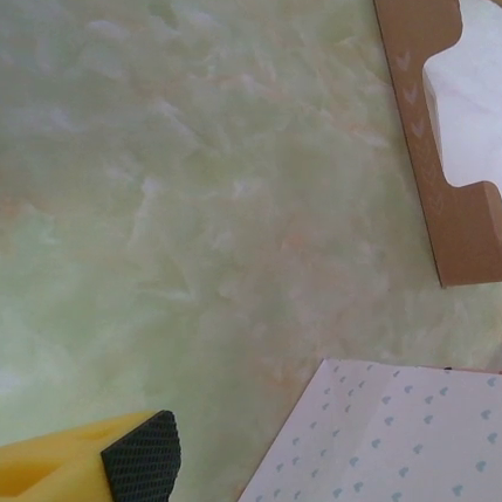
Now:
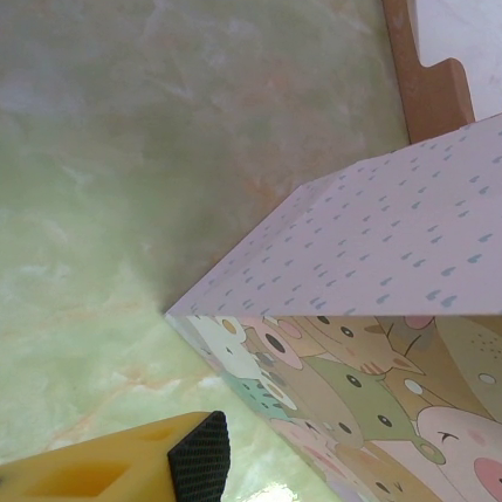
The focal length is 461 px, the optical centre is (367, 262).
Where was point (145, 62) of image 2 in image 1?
[137, 271]
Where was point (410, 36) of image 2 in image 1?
[433, 149]
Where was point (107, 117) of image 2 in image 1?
[95, 361]
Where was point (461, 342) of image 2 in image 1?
out of view
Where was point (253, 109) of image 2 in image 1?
[267, 285]
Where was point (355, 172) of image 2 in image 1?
[408, 401]
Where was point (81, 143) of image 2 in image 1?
[66, 408]
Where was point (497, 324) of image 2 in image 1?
out of view
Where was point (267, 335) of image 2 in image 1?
out of view
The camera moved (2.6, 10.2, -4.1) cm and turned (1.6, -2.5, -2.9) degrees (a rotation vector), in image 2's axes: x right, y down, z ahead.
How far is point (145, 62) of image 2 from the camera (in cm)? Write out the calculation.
Same point in image 1: (137, 271)
Lens distortion: small
Without the rotation = (137, 271) rotated by (-1.6, 2.5, 2.9) degrees = (161, 273)
Disparity in y = 273 - 62 = 211 px
Pixels from centre = 273 - 262 = 11 px
Depth = (focal length * move down - pixels from centre * move ahead) / disparity = (461 * 10.2 - 11 * (-4.1)) / 211 = (4702.2 - (-45.1)) / 211 = 4747.3 / 211 = 22.5 cm
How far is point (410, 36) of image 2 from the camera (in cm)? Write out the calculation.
Same point in image 1: (433, 149)
Lens distortion: small
Without the rotation = (433, 149) rotated by (-1.6, 2.5, 2.9) degrees = (459, 166)
Disparity in y = 166 - 36 = 130 px
Pixels from centre = 166 - 262 = -96 px
Depth = (focal length * move down - pixels from centre * move ahead) / disparity = (461 * 10.2 - (-96) * (-4.1)) / 130 = (4702.2 - 393.6) / 130 = 4308.6 / 130 = 33.1 cm
